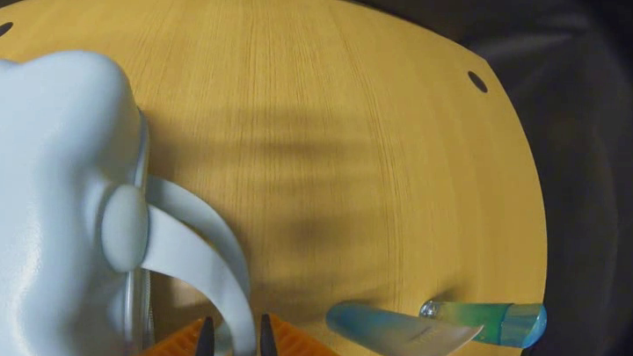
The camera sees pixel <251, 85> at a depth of 0.281 meters.
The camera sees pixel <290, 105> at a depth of 0.290 meters.
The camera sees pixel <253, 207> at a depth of 0.237 meters.
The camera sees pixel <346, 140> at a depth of 0.302 meters.
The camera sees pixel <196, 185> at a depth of 0.223 meters.
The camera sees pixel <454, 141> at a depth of 0.382 meters.
